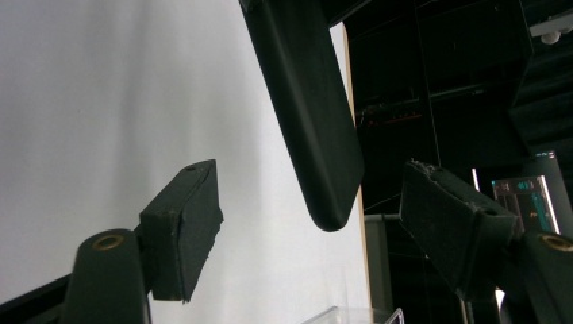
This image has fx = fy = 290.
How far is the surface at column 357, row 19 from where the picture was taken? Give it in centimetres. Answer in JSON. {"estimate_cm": 148.9}
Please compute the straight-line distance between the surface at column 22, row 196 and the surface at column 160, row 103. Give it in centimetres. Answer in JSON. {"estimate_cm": 8.4}
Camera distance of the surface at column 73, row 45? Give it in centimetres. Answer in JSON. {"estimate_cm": 13.8}
